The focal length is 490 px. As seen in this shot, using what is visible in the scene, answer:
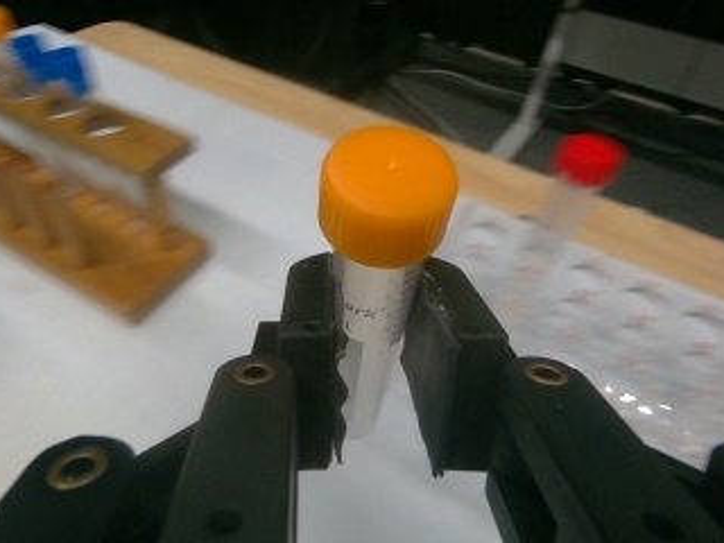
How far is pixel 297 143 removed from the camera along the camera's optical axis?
0.399 meters

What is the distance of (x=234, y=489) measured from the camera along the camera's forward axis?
0.049 metres

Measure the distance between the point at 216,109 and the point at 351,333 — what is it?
390 millimetres

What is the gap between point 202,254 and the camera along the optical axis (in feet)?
0.952

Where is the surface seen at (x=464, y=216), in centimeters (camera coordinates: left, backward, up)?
(-5.0, -24.6, 2.7)

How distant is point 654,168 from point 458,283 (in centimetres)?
180.1

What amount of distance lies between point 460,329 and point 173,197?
1.009 feet

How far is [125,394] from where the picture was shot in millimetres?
234

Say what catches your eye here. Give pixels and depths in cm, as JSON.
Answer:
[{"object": "orange-capped tube", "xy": [385, 261], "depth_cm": 6.5}]

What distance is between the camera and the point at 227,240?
0.315 m

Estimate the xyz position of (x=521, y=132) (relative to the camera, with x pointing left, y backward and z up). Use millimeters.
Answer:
(-506, -1615, 446)

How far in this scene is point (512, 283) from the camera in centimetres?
22.1

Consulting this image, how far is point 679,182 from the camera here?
1574mm

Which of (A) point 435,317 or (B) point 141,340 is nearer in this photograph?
(A) point 435,317

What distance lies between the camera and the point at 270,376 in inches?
2.69

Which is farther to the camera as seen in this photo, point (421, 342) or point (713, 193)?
point (713, 193)

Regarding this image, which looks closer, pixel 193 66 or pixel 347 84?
pixel 193 66

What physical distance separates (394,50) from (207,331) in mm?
1631
